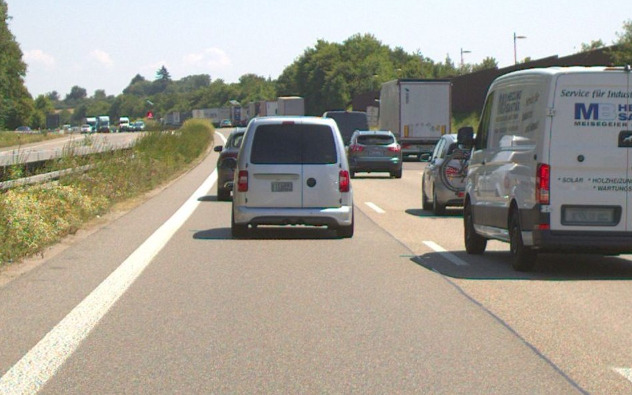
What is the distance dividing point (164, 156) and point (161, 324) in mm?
49338

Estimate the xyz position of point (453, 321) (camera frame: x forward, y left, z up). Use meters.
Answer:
(19.10, -1.13, -1.02)

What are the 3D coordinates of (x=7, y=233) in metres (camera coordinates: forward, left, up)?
(25.36, 3.39, -0.40)

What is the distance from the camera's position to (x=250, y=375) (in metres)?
14.8

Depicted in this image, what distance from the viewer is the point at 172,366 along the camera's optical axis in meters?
15.4

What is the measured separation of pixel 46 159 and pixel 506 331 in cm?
2159

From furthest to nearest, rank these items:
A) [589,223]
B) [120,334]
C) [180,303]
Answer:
1. [589,223]
2. [180,303]
3. [120,334]

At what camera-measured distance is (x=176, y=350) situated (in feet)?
53.9

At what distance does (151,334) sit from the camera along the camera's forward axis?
17.7 m

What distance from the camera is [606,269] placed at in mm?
26615

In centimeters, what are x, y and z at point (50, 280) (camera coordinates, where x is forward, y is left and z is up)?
(2383, 275, -85)

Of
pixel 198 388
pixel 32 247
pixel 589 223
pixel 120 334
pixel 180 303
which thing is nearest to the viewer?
pixel 198 388

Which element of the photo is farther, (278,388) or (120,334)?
(120,334)

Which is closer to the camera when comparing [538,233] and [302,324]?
[302,324]

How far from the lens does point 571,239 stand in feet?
78.6

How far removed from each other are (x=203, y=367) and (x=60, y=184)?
22.6 meters

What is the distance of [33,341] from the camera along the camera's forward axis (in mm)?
16951

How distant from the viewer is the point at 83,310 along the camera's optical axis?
19.8 meters

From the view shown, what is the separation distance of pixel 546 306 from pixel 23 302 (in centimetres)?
468

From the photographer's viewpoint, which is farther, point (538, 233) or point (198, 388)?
point (538, 233)

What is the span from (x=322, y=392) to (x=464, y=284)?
10.2m

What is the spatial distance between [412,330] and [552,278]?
715 centimetres

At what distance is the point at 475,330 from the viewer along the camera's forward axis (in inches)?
712
